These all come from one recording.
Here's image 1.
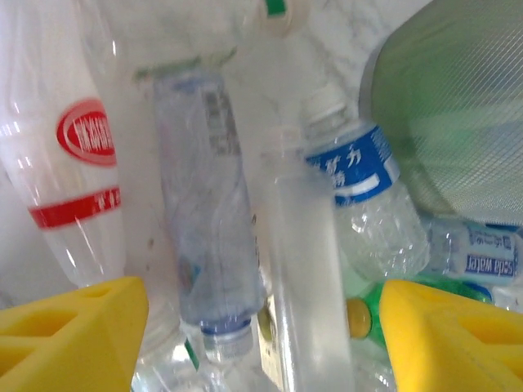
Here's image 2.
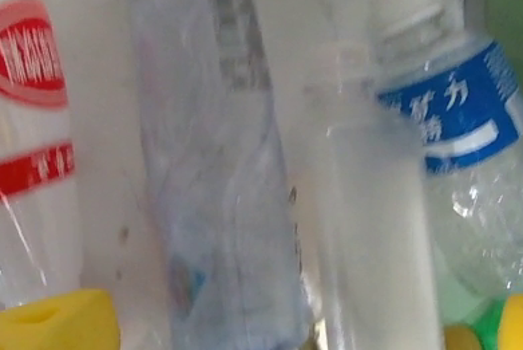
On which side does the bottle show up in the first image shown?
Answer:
right
